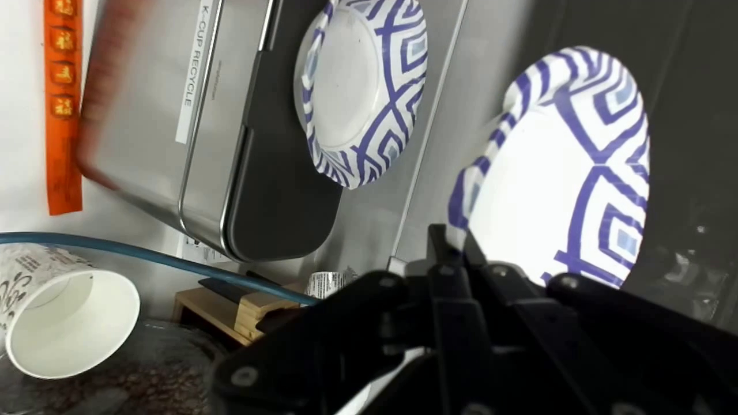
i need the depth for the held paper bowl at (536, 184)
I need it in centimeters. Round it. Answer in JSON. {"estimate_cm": 20}
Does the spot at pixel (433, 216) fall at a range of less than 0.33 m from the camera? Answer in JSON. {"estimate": false}
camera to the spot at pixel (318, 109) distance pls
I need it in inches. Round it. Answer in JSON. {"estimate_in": 12}
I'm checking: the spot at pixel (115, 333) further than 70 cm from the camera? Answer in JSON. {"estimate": false}
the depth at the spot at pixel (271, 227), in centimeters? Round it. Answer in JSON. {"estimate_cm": 30}
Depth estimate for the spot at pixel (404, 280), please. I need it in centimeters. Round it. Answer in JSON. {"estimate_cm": 12}
